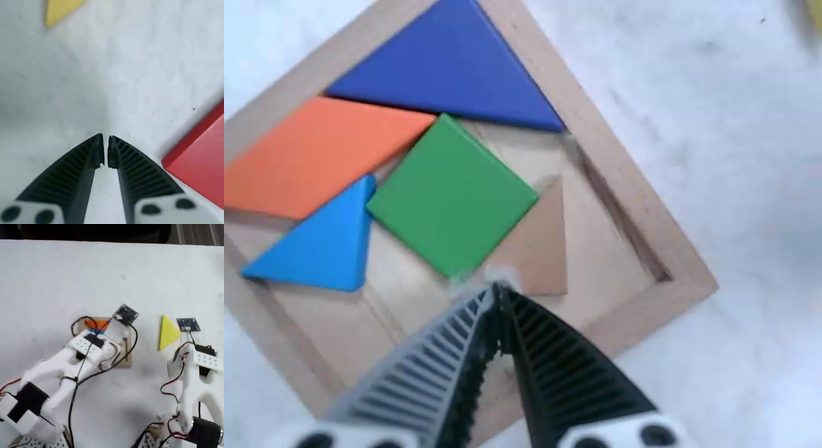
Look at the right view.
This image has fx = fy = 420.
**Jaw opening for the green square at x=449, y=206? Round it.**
I'd put it at 3 cm.

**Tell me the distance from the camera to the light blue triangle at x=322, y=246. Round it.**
The depth is 12 cm.

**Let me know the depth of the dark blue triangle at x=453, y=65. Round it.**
Somewhere near 11 cm.

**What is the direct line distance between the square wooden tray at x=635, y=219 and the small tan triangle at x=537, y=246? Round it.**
About 3 cm.

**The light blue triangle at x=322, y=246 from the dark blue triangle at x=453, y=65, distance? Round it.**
Straight line: 6 cm.

